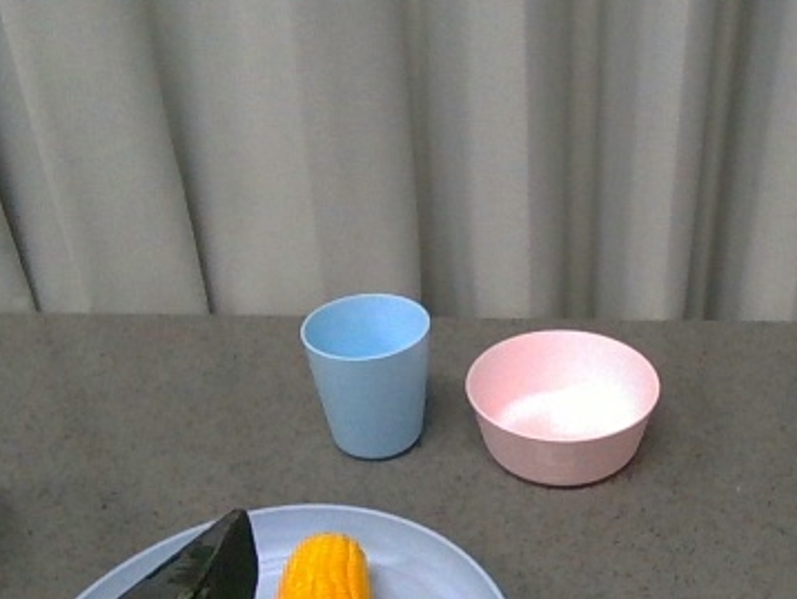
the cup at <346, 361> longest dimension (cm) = 10.4
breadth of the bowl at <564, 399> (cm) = 11.2
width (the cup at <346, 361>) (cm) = 6.5
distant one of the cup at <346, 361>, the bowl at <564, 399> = bowl
